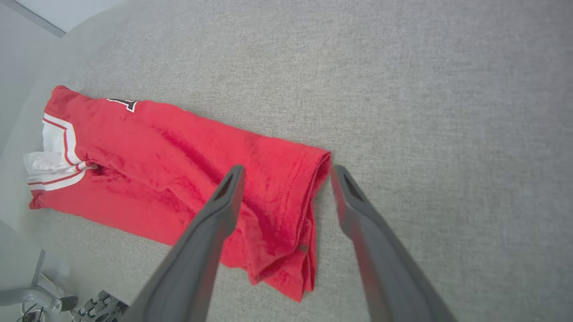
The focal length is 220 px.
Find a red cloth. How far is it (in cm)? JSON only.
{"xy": [150, 155], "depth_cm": 22.1}
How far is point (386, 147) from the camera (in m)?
0.161
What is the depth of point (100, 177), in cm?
25.6
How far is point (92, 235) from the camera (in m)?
0.263
